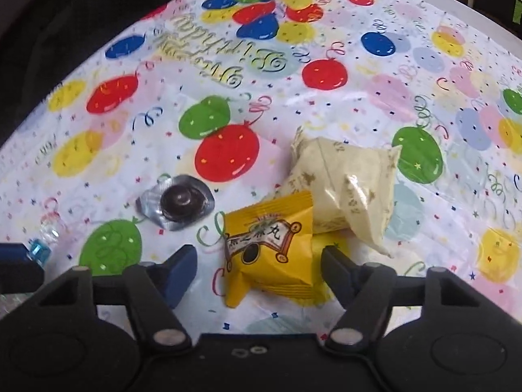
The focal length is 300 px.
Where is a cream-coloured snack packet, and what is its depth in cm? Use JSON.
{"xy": [349, 181], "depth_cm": 14.3}
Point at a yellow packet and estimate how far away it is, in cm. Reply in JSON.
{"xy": [269, 254], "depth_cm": 12.9}
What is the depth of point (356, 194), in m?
0.141
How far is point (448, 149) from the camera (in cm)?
21.0
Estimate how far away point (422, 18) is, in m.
0.314
